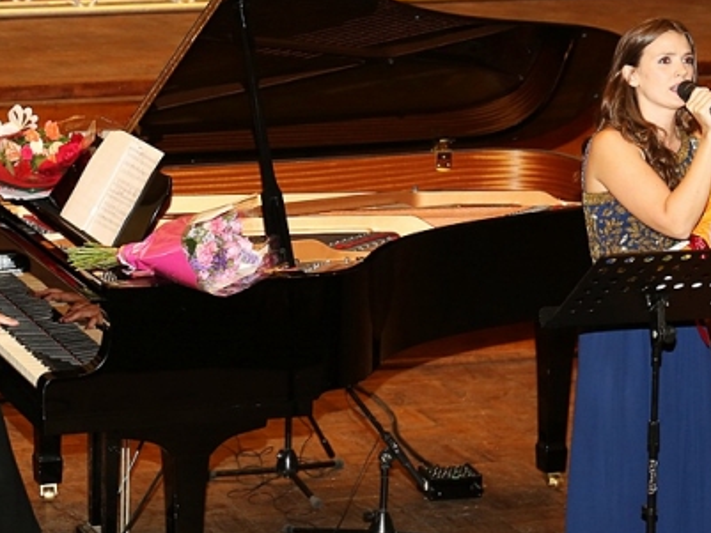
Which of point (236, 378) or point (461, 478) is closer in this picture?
point (236, 378)

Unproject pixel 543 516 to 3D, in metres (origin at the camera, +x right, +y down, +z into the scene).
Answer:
(0.51, 0.68, 5.54)

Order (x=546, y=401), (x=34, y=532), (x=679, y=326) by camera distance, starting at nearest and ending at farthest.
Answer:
(x=679, y=326)
(x=34, y=532)
(x=546, y=401)

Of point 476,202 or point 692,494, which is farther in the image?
point 476,202

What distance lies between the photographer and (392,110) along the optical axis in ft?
18.3

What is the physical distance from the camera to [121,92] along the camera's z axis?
7.27m

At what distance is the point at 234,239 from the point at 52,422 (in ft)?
1.83

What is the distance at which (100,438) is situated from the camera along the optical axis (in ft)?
16.5

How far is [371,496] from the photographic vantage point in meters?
5.64

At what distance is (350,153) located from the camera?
5.61m

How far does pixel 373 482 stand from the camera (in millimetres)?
5754

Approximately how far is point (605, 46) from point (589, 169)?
162cm

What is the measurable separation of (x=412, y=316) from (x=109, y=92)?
2.84 metres

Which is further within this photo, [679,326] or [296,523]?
[296,523]

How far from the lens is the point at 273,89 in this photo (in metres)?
5.29

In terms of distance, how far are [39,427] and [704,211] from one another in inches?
58.0

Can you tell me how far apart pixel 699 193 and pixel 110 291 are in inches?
48.5

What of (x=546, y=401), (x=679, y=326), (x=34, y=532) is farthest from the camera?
(x=546, y=401)

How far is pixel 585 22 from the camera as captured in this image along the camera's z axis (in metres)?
8.52

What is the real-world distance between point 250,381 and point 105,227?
582 mm

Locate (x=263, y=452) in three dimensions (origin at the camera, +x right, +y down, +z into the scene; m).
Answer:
(-0.27, 0.55, 5.90)

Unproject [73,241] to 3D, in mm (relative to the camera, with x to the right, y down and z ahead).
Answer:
(-670, -59, 4768)

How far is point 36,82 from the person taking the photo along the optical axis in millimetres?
7177
